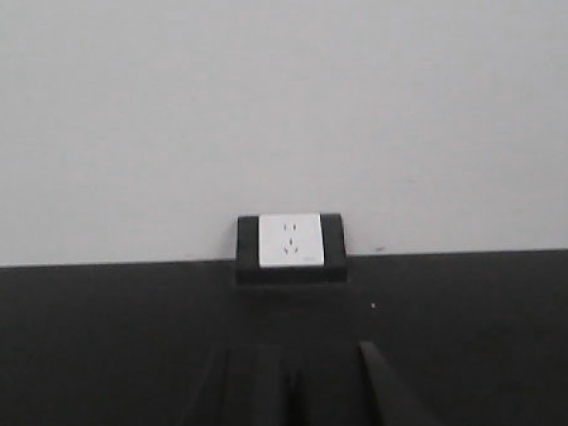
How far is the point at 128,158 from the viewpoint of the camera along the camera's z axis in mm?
849

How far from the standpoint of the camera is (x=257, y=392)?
98 millimetres

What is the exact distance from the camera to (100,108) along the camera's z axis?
0.825m

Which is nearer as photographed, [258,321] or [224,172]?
[258,321]

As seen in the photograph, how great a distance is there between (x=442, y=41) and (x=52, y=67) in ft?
1.633

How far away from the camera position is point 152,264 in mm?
889

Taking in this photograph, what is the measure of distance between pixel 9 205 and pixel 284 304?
41.0 cm

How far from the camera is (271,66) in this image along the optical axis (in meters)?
0.811

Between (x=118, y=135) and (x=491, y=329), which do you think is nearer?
(x=491, y=329)

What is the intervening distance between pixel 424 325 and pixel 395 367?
0.093m

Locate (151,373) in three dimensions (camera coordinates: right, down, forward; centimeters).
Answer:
(-13.5, 16.4, 63.8)

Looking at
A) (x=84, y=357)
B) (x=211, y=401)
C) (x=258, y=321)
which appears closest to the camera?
(x=211, y=401)

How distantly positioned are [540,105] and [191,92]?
460 millimetres

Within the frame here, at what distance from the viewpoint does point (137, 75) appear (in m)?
0.812

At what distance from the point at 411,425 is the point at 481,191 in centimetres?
82.5

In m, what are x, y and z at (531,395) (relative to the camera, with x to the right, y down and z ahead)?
(0.233, 0.172, 0.587)

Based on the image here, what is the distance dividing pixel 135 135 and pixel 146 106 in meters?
0.042

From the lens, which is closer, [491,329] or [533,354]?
[533,354]

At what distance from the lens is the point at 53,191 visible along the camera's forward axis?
2.835ft

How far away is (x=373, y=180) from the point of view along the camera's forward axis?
33.96 inches

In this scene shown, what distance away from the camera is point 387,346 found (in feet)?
2.204

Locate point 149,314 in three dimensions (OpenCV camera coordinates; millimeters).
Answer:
(-162, 123, 755)

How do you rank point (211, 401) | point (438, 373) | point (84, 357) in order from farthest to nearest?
point (84, 357)
point (438, 373)
point (211, 401)
